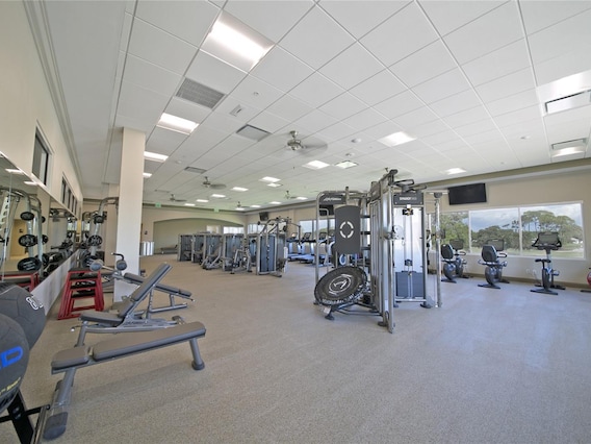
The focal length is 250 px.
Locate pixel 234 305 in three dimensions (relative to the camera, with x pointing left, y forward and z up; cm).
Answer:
(103, 423, -142)

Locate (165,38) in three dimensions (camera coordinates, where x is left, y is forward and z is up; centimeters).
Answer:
(134, 259, 190)

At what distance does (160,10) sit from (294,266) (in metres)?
8.61

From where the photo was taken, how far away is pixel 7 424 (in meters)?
1.60

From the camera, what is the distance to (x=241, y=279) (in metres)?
6.74

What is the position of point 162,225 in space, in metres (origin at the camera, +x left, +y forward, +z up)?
(8.70, 16.47, -0.24)

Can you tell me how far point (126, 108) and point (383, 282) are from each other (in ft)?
15.5

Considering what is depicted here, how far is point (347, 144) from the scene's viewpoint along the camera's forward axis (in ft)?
17.4

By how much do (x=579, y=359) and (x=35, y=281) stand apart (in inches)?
238

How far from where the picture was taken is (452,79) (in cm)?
311

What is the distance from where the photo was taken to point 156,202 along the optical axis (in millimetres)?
13853

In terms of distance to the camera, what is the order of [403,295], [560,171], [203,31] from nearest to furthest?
[203,31], [403,295], [560,171]

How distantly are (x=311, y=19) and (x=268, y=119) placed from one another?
2.02m

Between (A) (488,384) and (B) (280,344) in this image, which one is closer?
(A) (488,384)

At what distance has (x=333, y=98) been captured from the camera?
3627 millimetres

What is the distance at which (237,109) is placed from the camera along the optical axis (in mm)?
3973

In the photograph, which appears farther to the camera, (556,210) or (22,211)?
(556,210)

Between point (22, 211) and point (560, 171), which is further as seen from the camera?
point (560, 171)

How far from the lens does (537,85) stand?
318 cm

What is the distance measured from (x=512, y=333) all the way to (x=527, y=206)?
18.5 ft

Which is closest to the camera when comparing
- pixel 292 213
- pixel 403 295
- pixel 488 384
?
pixel 488 384

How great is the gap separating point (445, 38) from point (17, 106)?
4.07 m

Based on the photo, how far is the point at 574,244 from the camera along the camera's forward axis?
6122mm
